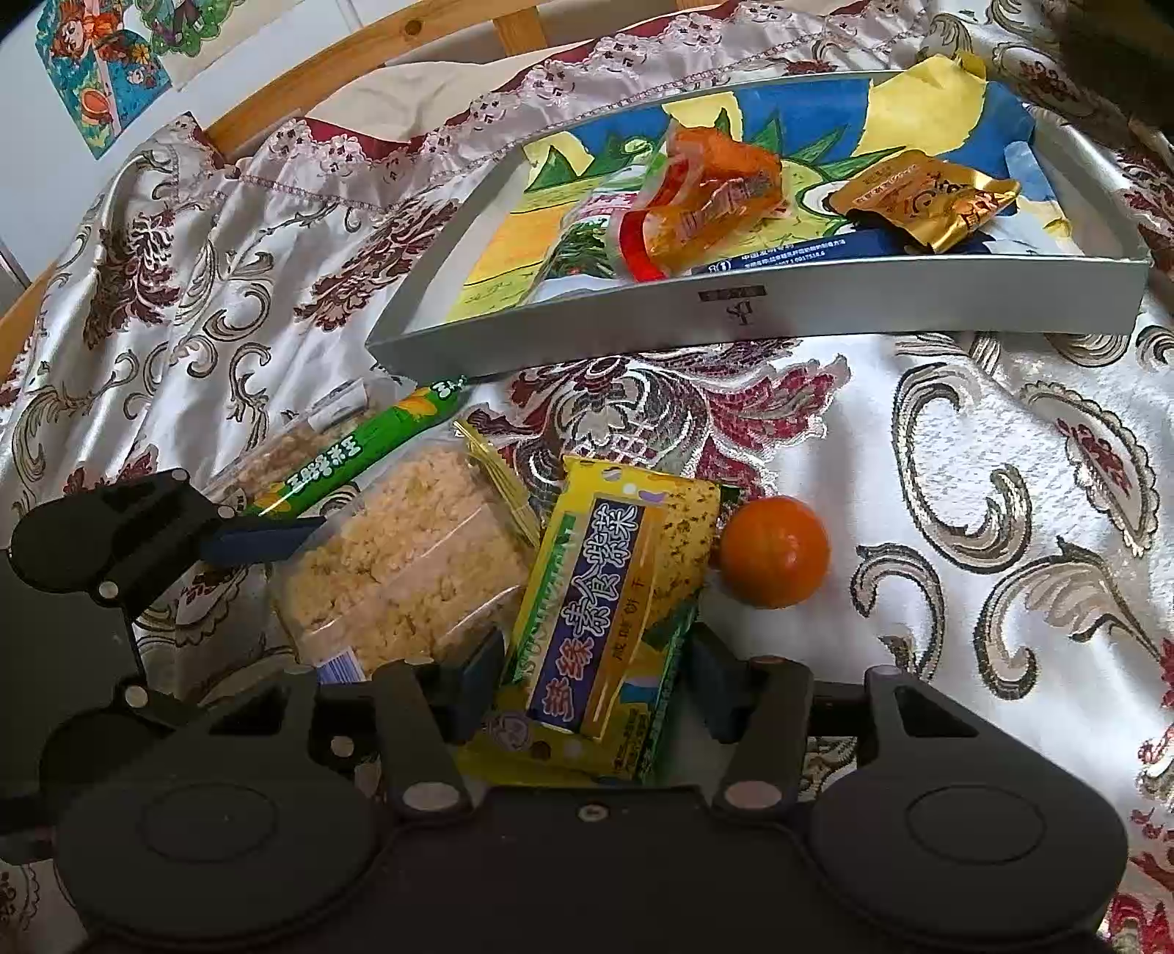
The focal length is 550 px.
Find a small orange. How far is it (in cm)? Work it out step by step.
Pixel: (772, 555)
Endpoints: (774, 497), (774, 607)
Apparent size = 607 − 497 = 110 px
Actual size ≈ 3.3 cm
Depth = focal length × actual size / apparent size = 550 × 3.3 / 110 = 16.5 cm
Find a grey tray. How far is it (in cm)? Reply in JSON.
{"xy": [963, 299], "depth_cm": 15.0}
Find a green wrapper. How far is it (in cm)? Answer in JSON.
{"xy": [287, 498], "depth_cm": 22.1}
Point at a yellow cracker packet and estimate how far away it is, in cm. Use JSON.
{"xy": [939, 200], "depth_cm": 16.0}
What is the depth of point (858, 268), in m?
0.157
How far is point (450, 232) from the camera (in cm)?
31.6
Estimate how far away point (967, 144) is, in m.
0.216
